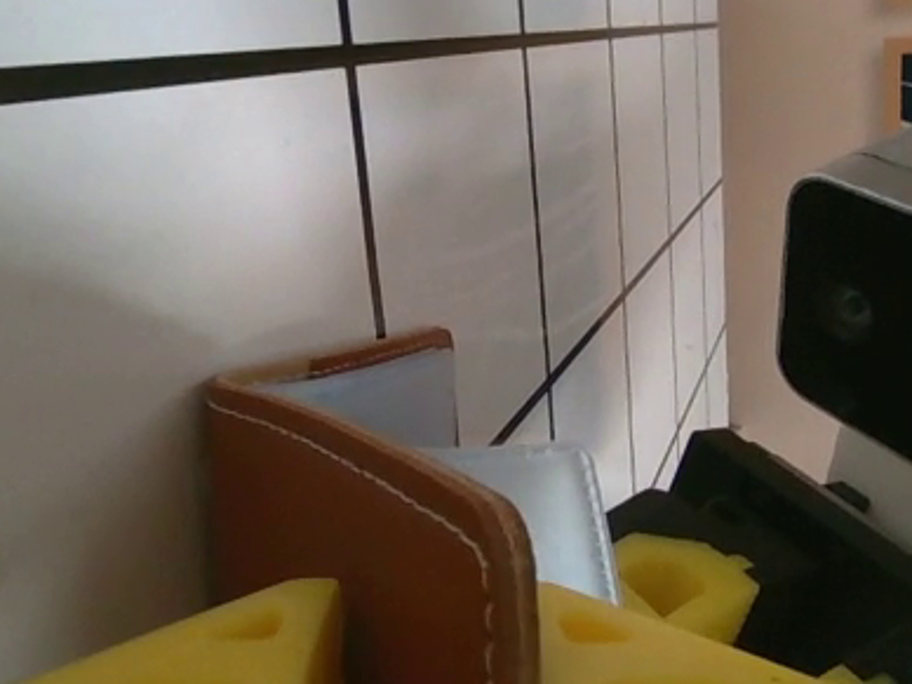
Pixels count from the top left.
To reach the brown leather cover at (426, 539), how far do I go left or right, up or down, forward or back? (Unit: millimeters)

Right 0 mm, then up 18 mm, then back 8 mm

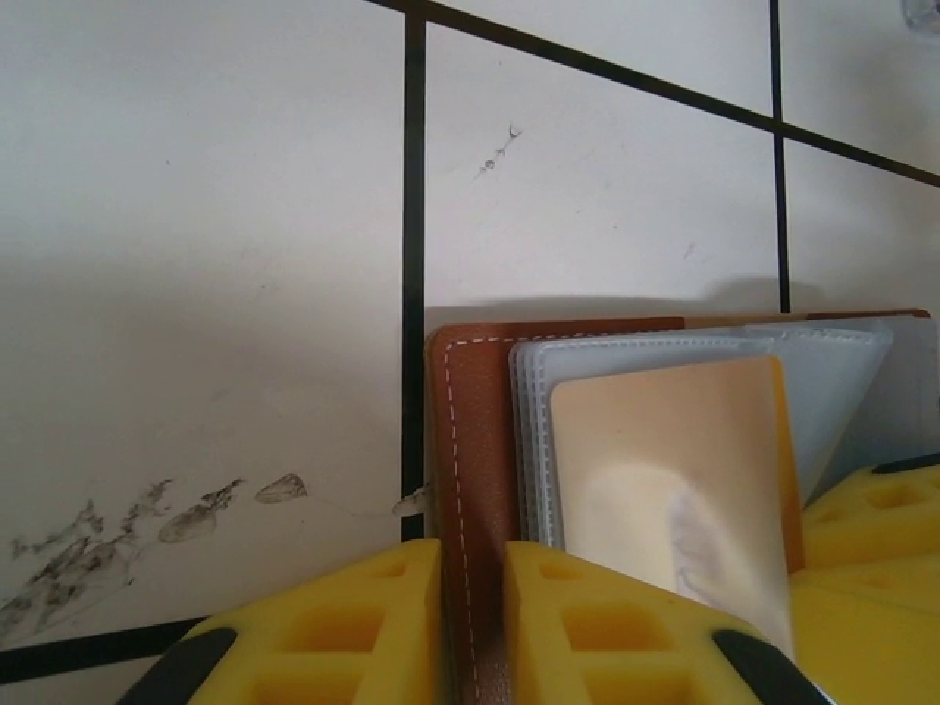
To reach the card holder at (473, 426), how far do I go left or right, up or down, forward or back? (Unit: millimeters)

Left 0 mm, then up 20 mm, then forward 11 mm

